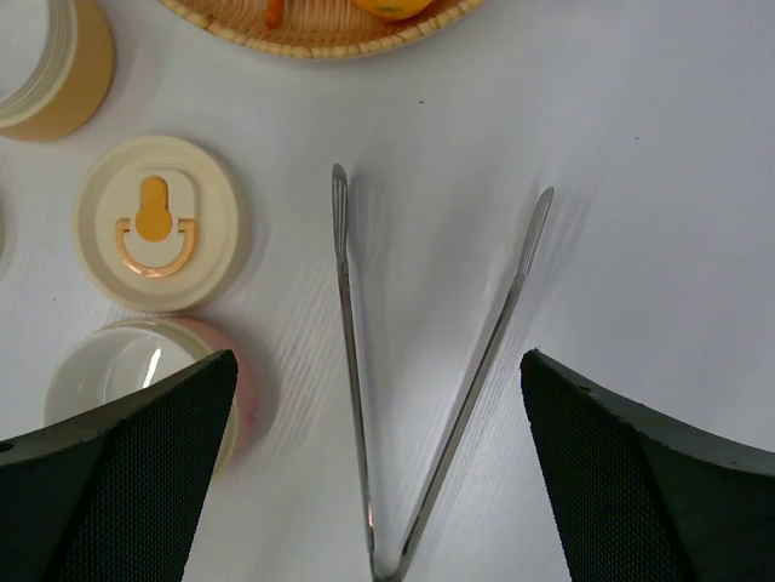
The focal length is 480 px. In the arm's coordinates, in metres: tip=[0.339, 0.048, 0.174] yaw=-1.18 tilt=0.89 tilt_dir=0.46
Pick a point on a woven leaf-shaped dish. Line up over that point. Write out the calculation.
Woven leaf-shaped dish: pixel (321, 29)
Where the gripper would land: (398, 329)
Error right in the image ≈ -0.050 m
Error up in the image ≈ 0.188 m
Image right, in the arm's axes = (cos(yaw), sin(yaw)) = (cos(-1.18), sin(-1.18)) = (0.381, -0.925)
Image up, in the arm's axes = (-sin(yaw), cos(yaw)) = (0.925, 0.381)
Move = error right × image right + error up × image up = -0.050 × (0.381, -0.925) + 0.188 × (0.925, 0.381) = (0.155, 0.118) m
New position = tip + move = (0.339, 0.048) + (0.155, 0.118) = (0.494, 0.166) m
Length of the move = √(0.155² + 0.118²) = 0.195 m
Lined up already (within 0.02 m)? 0.195 ≥ 0.02, so no
